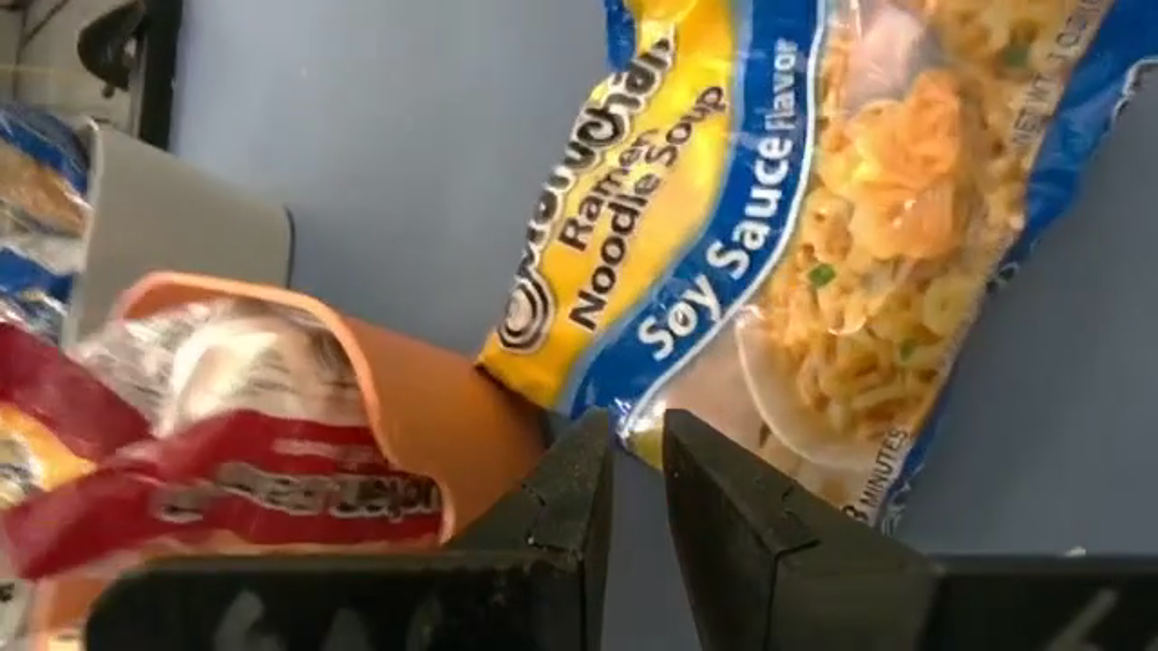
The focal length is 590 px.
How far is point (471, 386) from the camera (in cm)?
15.6
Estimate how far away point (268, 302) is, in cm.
13.9
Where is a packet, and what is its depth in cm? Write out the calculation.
Position in the image: (815, 178)
Edges: (579, 115), (1013, 271)
Size in the image = √((1013 - 579)² + (271 - 115)²) = 461 px
Real size ≈ 9.6 cm
Distance = focal length · real size / size in the image = 590 · 9.6 / 461 = 12.3 cm
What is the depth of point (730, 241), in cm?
12.0
